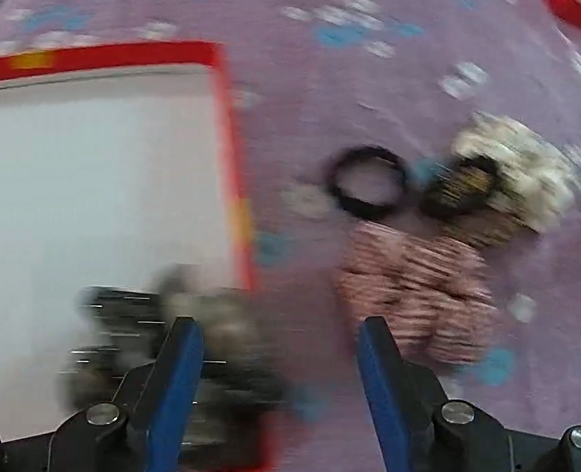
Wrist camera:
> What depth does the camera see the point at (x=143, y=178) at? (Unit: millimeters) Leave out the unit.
254
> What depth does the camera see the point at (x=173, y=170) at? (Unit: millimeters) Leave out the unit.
260
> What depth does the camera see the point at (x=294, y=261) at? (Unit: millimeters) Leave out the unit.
253
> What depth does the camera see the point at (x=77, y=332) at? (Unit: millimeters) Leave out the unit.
211
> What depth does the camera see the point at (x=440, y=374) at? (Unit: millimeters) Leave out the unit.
236
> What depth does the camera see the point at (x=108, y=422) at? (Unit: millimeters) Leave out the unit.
73
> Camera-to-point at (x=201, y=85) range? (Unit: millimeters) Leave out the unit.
290
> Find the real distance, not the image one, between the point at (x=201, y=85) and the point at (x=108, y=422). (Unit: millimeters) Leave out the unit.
260
